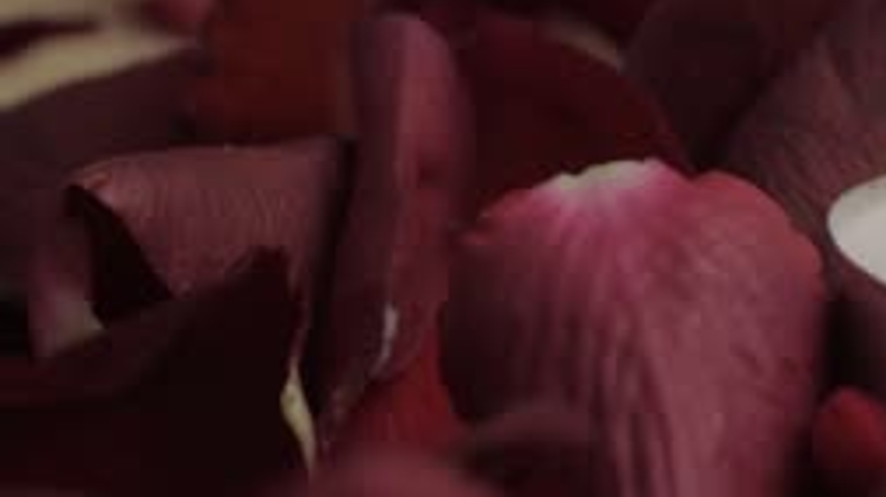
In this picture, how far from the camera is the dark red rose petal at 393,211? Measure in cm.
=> 23.5 cm
